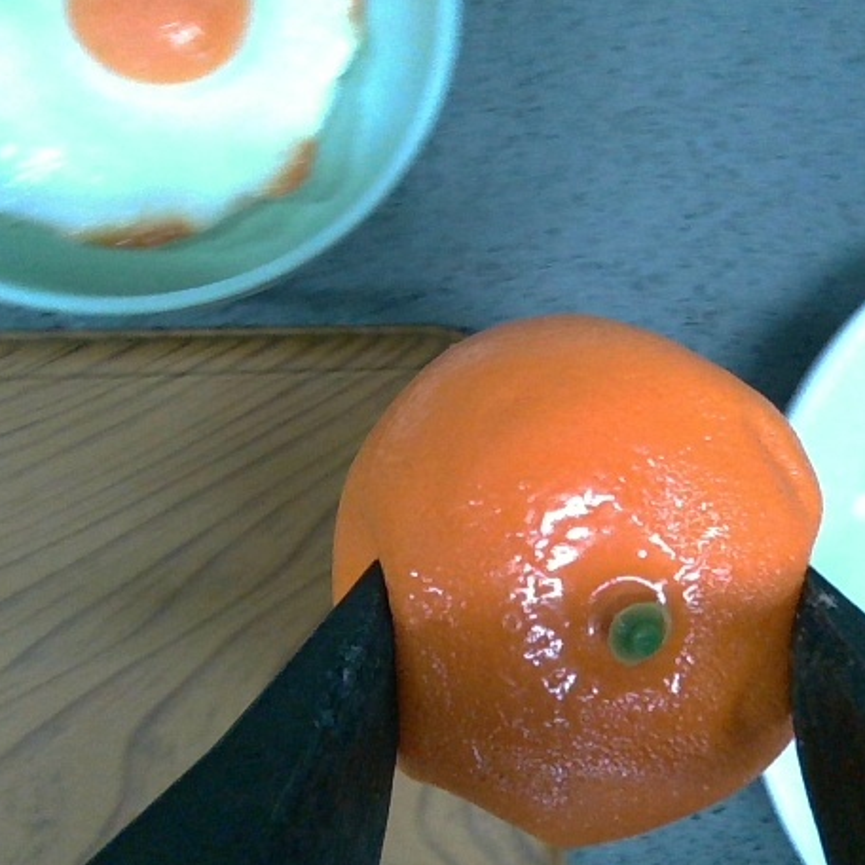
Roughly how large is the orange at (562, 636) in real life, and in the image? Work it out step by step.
Actual span ≈ 6.8 cm
Edge pixels: (535, 836), (605, 319)
Apparent span = √((605 − 535)² + (836 − 319)²) = 522 px
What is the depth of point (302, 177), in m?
0.178
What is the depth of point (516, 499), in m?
0.088
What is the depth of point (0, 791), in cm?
16.7
